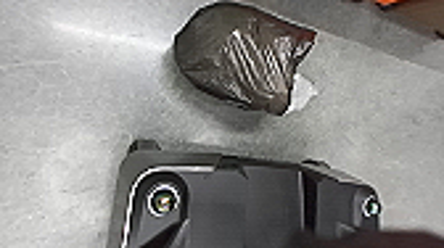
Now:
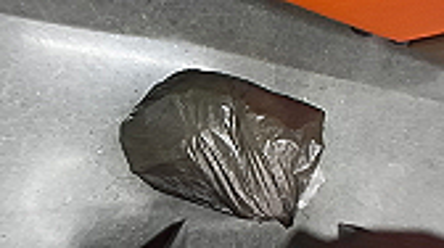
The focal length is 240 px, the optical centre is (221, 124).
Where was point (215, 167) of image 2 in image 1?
[240, 57]
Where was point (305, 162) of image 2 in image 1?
[300, 50]
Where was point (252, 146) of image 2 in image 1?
[266, 41]
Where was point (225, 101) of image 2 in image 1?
[248, 15]
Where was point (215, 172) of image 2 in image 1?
[240, 61]
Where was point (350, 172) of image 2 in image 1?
[342, 115]
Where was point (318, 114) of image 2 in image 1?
[311, 30]
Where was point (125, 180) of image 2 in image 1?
[170, 90]
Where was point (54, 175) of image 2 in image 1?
[122, 78]
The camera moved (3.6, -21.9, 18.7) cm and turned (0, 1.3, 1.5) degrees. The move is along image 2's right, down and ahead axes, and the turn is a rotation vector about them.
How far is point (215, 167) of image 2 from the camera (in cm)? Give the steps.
Match in image 1: (240, 57)
Lens distortion: small
Without the rotation = (240, 57) rotated by (0, -1.3, -1.5) degrees = (233, 57)
Disparity in y = 57 − 167 = -110 px
Pixels from centre = 57 − 124 = -67 px
Depth = (focal length × move down − pixels from centre × move ahead) / disparity = (240 × (-21.9) − (-67) × 18.7) / (-110) = (-5256 − (-1252.9)) / (-110) = -4003.1 / (-110) = 36.4 cm
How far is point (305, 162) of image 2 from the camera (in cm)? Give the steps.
Match in image 1: (300, 50)
Lens distortion: small
Without the rotation = (300, 50) rotated by (0, -1.3, -1.5) degrees = (292, 49)
Disparity in y = 49 − 162 = -113 px
Pixels from centre = 49 − 124 = -75 px
Depth = (focal length × move down − pixels from centre × move ahead) / disparity = (240 × (-21.9) − (-75) × 18.7) / (-113) = (-5256 − (-1402.5)) / (-113) = -3853.5 / (-113) = 34.1 cm
